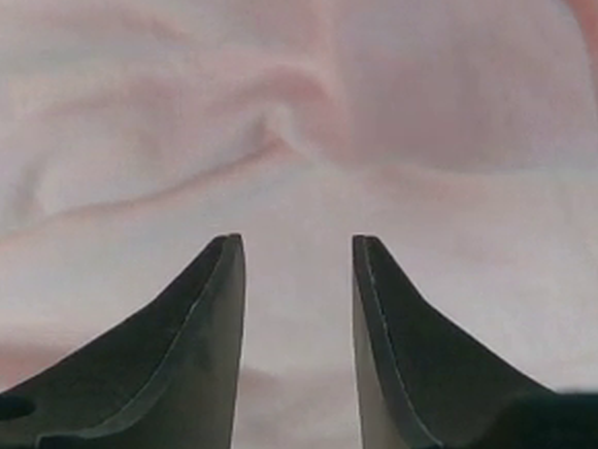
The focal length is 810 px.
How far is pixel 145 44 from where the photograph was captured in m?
0.196

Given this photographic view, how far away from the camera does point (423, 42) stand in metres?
0.186

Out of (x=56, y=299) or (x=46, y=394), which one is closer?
(x=46, y=394)

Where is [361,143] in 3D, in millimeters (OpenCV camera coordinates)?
(16, -20, 201)

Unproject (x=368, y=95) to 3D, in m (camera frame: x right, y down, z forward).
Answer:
(0.017, -0.031, 0.195)

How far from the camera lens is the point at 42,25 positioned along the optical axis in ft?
0.647

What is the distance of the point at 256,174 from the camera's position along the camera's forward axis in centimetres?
21.0

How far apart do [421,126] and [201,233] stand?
6.7cm

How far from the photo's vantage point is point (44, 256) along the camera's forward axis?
0.232 metres

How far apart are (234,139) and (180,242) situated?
35 mm

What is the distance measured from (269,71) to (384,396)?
0.420 feet

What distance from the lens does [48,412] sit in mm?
74

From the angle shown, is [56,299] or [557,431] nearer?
[557,431]

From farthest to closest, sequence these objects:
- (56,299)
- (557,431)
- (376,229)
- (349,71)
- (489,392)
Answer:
(56,299) → (376,229) → (349,71) → (489,392) → (557,431)

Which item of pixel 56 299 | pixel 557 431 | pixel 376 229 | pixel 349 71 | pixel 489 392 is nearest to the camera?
pixel 557 431

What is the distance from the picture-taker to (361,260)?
13.1cm

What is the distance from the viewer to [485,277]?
0.707 feet

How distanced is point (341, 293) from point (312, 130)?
0.049m

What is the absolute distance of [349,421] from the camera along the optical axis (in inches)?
9.66

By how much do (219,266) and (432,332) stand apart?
0.133 feet

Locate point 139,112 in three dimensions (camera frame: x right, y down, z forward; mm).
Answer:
(-40, -29, 205)

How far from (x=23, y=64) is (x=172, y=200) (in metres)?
0.051

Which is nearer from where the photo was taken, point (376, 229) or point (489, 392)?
point (489, 392)
